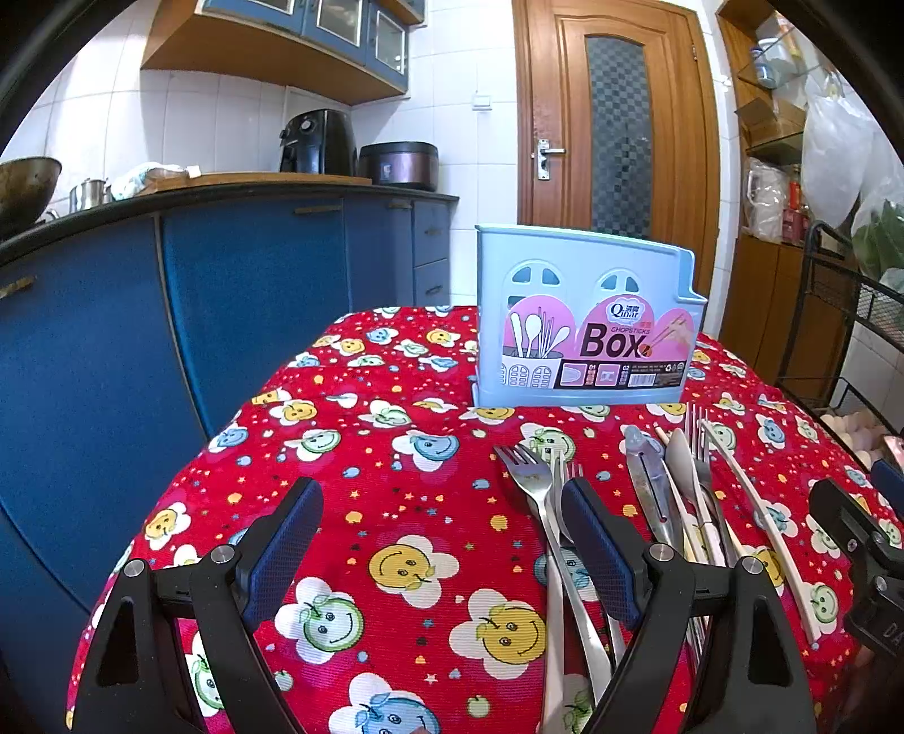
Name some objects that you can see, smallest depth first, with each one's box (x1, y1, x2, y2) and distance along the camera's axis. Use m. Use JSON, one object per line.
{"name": "silver fork", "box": [494, 445, 612, 704], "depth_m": 0.171}
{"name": "silver fork", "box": [555, 461, 626, 668], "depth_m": 0.193}
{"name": "silver fork", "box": [686, 404, 738, 567], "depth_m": 0.195}
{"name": "light blue plastic box", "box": [473, 225, 706, 407], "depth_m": 0.207}
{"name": "wooden cutting board", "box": [140, 172, 372, 195], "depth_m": 0.359}
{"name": "black air fryer", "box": [280, 109, 357, 176], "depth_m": 0.776}
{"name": "rice cooker", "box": [358, 142, 438, 192], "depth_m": 1.068}

